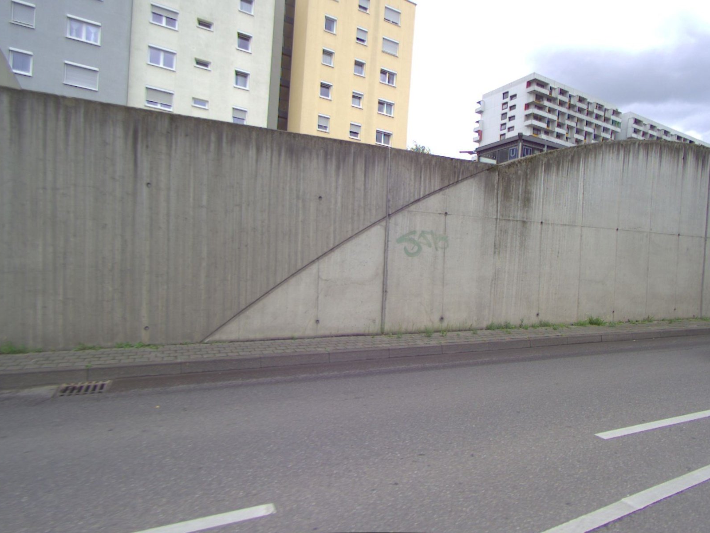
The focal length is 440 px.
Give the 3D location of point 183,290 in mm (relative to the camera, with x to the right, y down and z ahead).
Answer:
(-2526, 339, 6638)

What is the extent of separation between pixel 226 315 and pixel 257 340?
23.4 inches

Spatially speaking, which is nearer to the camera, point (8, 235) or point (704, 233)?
point (8, 235)

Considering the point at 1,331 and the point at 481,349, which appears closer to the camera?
the point at 1,331

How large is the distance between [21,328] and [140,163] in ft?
8.34

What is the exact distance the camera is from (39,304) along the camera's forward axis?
593cm

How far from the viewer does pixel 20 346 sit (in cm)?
589

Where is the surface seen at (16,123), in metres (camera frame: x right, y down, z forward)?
(-4.26, -1.73, 5.80)

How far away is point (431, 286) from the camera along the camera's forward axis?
832 centimetres

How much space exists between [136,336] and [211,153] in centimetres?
276

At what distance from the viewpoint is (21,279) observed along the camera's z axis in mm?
5884

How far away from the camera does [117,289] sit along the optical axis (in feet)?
20.7

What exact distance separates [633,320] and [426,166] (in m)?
6.42

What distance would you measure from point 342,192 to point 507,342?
3.97m

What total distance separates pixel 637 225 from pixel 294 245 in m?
8.96

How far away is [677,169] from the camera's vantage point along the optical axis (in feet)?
37.3

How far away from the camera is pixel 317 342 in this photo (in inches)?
276

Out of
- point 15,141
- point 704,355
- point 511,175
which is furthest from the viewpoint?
point 511,175

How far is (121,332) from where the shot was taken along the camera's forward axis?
20.9 feet

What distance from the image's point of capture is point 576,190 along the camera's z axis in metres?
9.83

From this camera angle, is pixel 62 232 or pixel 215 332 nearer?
pixel 62 232

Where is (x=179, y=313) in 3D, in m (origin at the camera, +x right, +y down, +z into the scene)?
(-2.58, 0.67, 6.62)

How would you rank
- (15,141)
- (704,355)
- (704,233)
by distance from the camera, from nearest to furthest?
(15,141), (704,355), (704,233)
